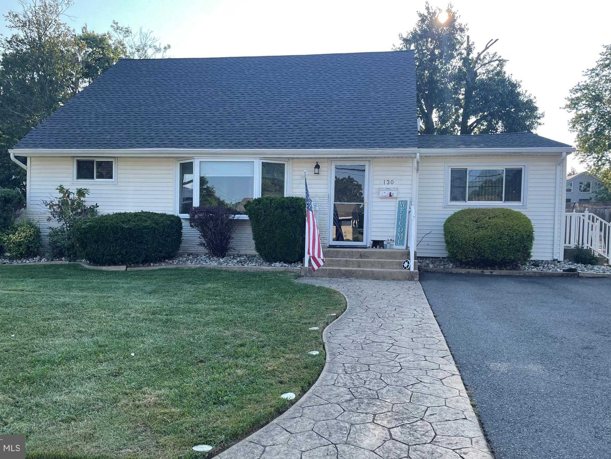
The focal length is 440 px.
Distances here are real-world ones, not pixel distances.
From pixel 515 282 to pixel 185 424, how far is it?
8.05 meters

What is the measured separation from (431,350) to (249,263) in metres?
6.31

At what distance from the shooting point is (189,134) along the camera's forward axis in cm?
1164

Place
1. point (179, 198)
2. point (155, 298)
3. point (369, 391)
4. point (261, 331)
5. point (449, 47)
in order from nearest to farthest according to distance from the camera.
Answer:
point (369, 391)
point (261, 331)
point (155, 298)
point (179, 198)
point (449, 47)

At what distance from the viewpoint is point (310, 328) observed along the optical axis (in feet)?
16.5

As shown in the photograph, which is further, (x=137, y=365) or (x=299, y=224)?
(x=299, y=224)

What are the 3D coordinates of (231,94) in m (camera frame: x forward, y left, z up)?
(13.53, 2.28, 4.14)

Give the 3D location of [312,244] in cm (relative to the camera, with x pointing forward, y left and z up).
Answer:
(903, -14, -30)

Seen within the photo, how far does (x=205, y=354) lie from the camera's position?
4.04 metres

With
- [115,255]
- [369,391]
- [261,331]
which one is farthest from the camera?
[115,255]

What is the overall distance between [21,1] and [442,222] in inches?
701

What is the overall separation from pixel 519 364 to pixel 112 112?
41.6 feet

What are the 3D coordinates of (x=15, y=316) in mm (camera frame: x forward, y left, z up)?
(5156, 3421, -1029)

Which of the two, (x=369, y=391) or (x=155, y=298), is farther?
(x=155, y=298)

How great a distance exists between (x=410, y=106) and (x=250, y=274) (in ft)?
21.8

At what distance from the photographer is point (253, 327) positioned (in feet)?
16.4

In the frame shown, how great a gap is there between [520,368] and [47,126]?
13142 millimetres

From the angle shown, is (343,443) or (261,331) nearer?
(343,443)

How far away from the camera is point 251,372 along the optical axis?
3.62 meters

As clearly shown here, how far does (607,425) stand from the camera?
2901mm

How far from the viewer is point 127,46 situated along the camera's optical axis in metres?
24.6

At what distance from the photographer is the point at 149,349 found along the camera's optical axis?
162 inches

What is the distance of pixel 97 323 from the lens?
5013 mm
